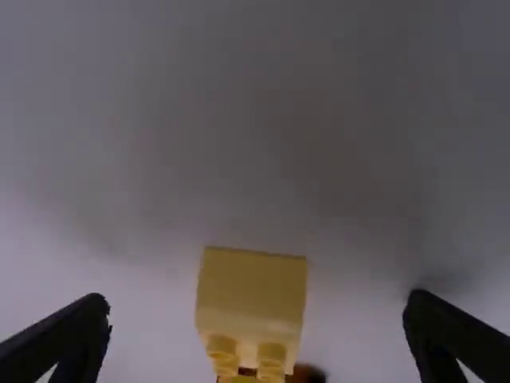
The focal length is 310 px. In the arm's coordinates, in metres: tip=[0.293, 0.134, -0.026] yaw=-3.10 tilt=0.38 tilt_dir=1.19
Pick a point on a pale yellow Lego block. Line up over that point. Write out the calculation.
Pale yellow Lego block: pixel (251, 291)
Spot straight below the gripper: (258, 309)
Gap right in the picture ≈ -0.003 m
Gap up in the picture ≈ 0.007 m
Picture right, in the arm's axes = (cos(yaw), sin(yaw)) = (cos(-3.10), sin(-3.10)) = (-0.999, -0.042)
Picture up, in the arm's axes = (-sin(yaw), cos(yaw)) = (0.042, -0.999)
Move = gap right × picture right + gap up × picture up = -0.003 × (-0.999, -0.042) + 0.007 × (0.042, -0.999) = (0.003, -0.007) m
Goal = tip + move = (0.293, 0.134) + (0.003, -0.007) = (0.296, 0.127) m
Distance to move = √(0.003² + (-0.007)²) = 0.008 m
Already lined up (within 0.02 m)? 0.008 < 0.02, so yes
